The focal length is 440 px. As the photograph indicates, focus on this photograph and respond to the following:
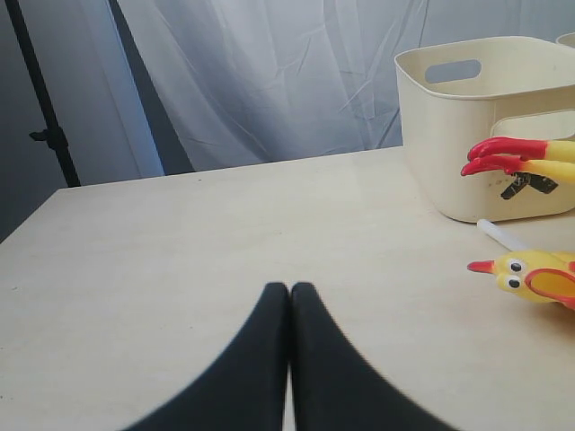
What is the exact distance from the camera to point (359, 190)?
0.575 metres

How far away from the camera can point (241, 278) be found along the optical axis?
44.9 cm

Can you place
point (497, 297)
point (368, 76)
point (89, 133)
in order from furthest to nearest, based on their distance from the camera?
1. point (89, 133)
2. point (368, 76)
3. point (497, 297)

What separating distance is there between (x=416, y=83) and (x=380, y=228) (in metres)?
0.159

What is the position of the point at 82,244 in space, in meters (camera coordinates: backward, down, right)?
(-0.559, 0.062, -0.256)

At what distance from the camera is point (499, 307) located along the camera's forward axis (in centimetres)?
36.6

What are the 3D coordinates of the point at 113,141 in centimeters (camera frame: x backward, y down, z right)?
(-100.9, -12.3, -39.3)

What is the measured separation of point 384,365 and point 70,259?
1.274 feet

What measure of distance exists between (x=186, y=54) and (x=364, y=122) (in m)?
0.359

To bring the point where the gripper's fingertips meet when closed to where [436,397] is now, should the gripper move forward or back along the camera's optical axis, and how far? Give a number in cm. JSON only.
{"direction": "forward", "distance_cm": 18.4}

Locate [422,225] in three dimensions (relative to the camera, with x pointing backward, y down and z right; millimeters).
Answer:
(-485, 33, 149)

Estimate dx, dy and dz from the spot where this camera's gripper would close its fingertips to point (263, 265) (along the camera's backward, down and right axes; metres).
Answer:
(-0.343, 0.041, -0.026)

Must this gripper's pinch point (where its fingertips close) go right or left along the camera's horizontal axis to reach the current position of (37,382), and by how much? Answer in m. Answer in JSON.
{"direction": "left", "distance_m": 0.207}

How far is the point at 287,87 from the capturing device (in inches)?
32.38

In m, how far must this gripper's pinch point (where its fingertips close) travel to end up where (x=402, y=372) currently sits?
0.242

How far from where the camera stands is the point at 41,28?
88.8 cm

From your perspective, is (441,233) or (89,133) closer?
(441,233)

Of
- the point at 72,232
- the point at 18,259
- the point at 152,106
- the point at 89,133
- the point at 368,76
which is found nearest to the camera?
the point at 18,259

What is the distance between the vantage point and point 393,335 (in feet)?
1.168

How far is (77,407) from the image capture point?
340 millimetres

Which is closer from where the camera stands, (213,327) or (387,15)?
(213,327)

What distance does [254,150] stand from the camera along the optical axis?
916 mm

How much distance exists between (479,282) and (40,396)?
377mm

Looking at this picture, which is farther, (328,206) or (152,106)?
(152,106)

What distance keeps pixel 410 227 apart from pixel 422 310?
12.7cm

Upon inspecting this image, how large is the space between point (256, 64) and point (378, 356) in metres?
0.609

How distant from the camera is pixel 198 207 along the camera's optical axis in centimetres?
59.8
